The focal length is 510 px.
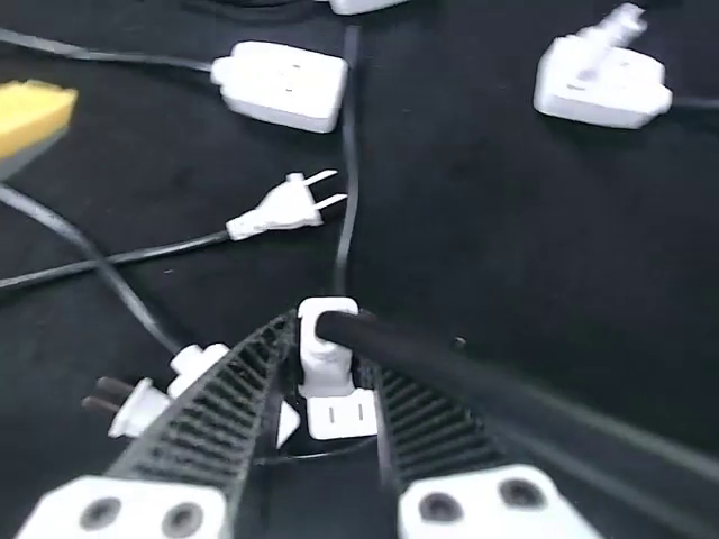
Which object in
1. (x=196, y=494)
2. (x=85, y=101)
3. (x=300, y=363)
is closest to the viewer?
(x=196, y=494)

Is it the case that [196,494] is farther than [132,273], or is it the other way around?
[132,273]

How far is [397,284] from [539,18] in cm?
15.3

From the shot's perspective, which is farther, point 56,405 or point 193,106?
point 193,106

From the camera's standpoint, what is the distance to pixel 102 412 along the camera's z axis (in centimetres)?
21.6

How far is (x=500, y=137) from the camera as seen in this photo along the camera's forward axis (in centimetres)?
24.5

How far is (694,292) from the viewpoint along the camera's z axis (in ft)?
0.768

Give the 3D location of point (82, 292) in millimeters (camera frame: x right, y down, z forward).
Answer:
(-121, 14, 229)

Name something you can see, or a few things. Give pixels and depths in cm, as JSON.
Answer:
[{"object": "white block", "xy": [337, 418], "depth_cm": 21.0}]

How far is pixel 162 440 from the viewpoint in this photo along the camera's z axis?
0.291 ft

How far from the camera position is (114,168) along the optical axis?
0.240 m

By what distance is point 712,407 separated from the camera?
0.225 m

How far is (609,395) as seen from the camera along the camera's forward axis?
225 mm

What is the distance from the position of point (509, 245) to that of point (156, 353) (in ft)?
0.545

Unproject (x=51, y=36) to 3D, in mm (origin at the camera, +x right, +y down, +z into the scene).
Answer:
(-148, -111, 250)

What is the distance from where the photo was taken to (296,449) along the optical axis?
0.716 ft

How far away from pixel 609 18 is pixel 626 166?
3.08 inches

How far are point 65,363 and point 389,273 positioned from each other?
14.8 cm
